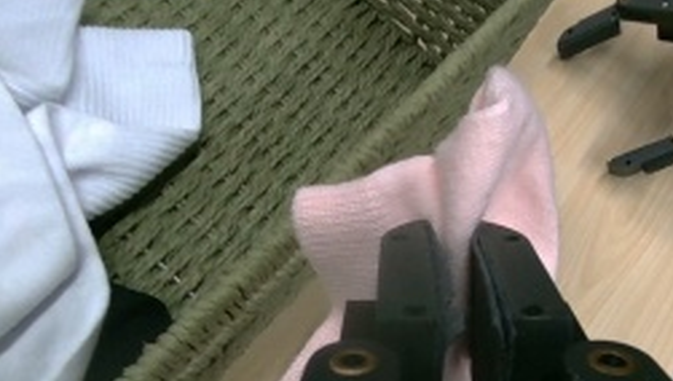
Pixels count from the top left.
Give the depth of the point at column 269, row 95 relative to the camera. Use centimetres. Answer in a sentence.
Measured from the camera, the point at column 269, row 95 is 30.4 centimetres away.
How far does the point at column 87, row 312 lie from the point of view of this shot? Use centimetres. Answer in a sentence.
Measured from the camera, the point at column 87, row 312 is 22.2 centimetres away.
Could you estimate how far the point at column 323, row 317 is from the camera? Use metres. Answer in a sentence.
The point at column 323, row 317 appears at a camera distance of 0.268 metres.
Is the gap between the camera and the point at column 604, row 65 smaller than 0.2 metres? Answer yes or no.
no
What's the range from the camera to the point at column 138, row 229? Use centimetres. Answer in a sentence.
The point at column 138, row 229 appears at a camera distance of 26.2 centimetres.
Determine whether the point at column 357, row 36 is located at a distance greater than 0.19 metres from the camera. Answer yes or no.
yes
